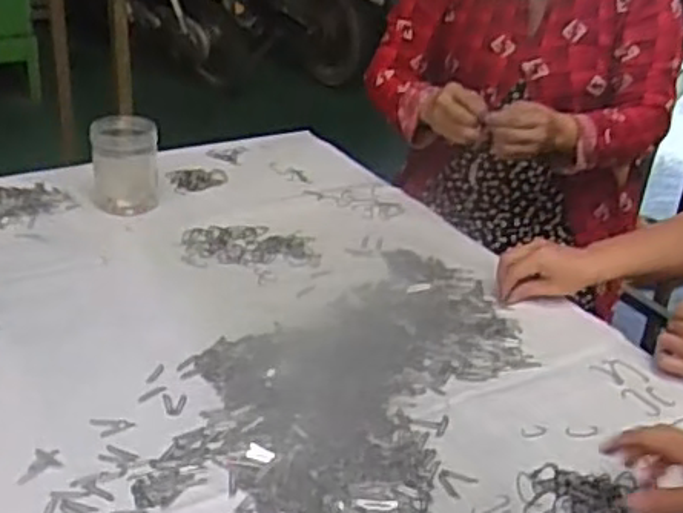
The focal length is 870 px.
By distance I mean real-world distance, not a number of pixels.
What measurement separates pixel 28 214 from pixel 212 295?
34.1 centimetres

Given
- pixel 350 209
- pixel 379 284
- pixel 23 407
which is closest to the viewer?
pixel 23 407

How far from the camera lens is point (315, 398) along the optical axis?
828 mm

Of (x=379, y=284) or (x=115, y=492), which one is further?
(x=379, y=284)

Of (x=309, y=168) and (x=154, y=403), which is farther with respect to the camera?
(x=309, y=168)

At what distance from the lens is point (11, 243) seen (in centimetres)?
110.6

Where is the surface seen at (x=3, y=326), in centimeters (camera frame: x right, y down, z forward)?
(-36.4, 7.5, 93.3)

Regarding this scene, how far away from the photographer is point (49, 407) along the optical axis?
2.686ft

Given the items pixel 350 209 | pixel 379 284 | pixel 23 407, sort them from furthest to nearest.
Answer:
pixel 350 209 → pixel 379 284 → pixel 23 407

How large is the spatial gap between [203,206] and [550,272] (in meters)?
0.499

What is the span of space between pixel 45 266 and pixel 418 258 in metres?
0.463

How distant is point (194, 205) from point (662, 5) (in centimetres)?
73.9

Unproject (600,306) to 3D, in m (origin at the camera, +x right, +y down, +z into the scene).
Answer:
(0.425, 0.082, 1.430)

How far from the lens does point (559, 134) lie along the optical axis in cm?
123.9

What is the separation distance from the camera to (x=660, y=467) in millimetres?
757

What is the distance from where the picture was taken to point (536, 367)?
931 mm

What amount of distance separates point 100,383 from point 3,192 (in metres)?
0.491

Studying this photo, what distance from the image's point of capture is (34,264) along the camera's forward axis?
106.0 centimetres

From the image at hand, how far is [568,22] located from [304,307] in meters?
0.647

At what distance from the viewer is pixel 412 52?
1410 mm

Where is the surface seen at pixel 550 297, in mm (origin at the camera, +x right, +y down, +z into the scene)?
(256, 50, 1071)

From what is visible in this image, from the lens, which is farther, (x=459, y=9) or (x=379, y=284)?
(x=459, y=9)

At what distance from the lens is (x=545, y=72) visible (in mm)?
1344
